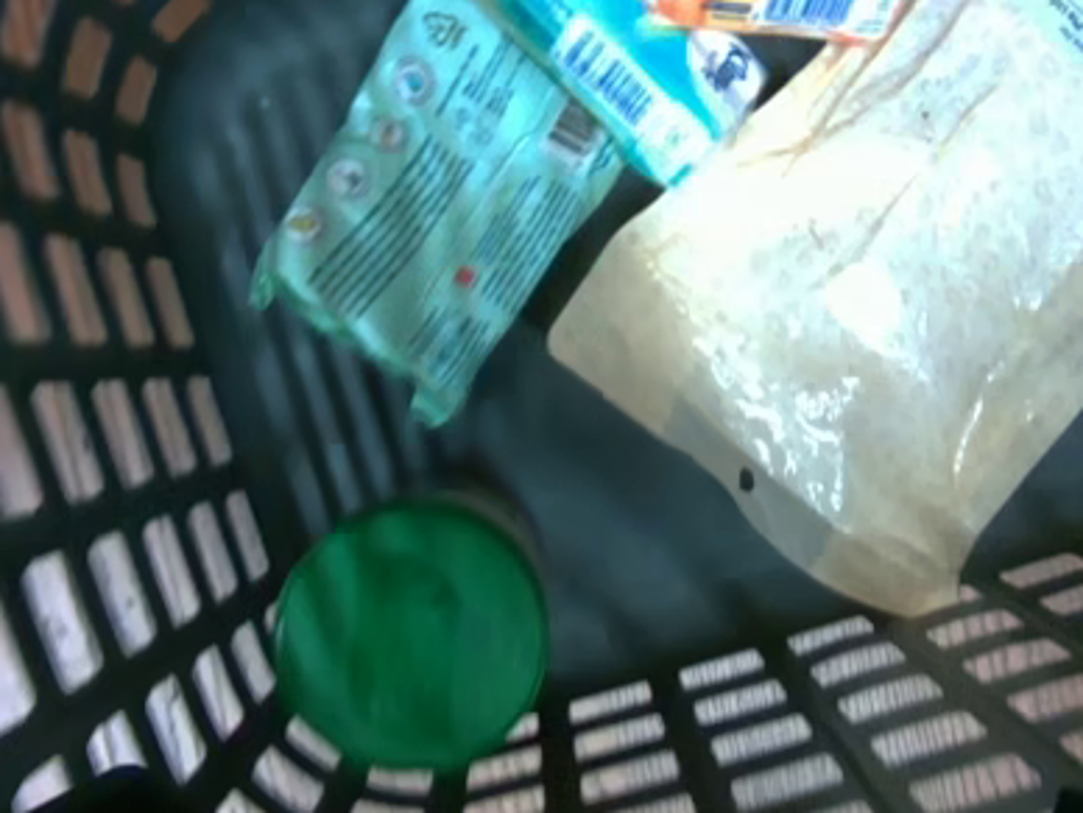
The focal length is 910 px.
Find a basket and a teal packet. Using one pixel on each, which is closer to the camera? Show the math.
Basket: pixel (40, 448), depth ≈ 18.6 cm
Teal packet: pixel (470, 166), depth ≈ 26.3 cm
Comparison: 18.6 < 26.3
Closer: basket
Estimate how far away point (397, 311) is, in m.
0.26
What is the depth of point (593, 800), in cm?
23.3
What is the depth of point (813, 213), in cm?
26.6
